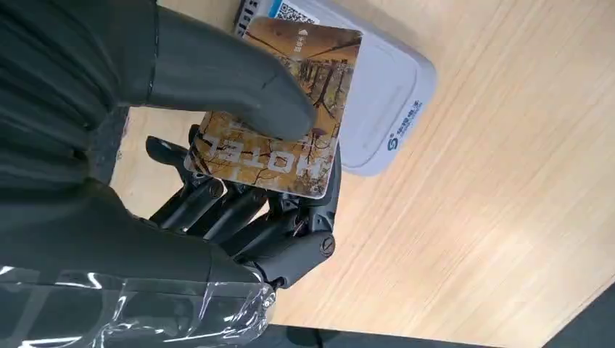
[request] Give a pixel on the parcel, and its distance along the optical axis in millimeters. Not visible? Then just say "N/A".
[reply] N/A
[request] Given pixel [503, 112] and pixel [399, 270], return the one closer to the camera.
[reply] pixel [503, 112]
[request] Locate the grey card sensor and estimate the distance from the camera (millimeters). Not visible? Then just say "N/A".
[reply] [388, 88], 197 mm
